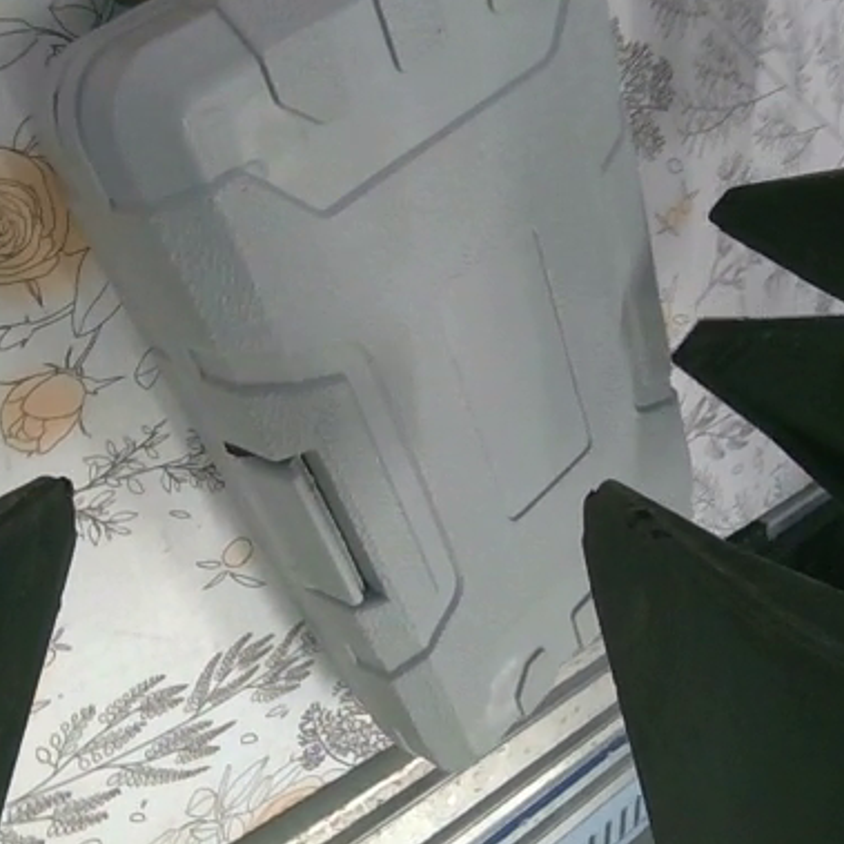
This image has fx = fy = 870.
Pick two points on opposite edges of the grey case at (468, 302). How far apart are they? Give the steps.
Actual span ≈ 11.6 cm
Edges: (200, 432), (645, 217)
Span in pixels = √((645 - 200)² + (432 - 217)²) = 494 px
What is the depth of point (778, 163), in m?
0.334
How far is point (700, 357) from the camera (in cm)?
20.1
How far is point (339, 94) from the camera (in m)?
0.146
